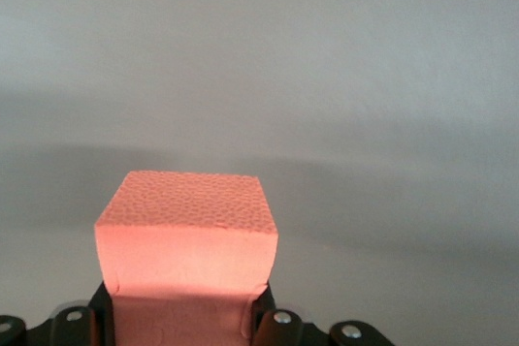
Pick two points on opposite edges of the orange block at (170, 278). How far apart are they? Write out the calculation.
Real size ≈ 5.6 cm
Endpoints: (104, 278), (268, 278)
Size in the image = 268 - 104 = 164 px
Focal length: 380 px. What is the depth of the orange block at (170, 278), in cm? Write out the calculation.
Distance from the camera = focal length · real size / size in the image = 380 · 5.6 / 164 = 13.0 cm
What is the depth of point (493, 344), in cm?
35.0
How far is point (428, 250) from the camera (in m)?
0.333
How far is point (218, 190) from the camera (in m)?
0.158
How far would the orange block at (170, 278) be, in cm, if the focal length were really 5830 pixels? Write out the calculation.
Distance from the camera = focal length · real size / size in the image = 5830 · 5.6 / 164 = 199.1 cm
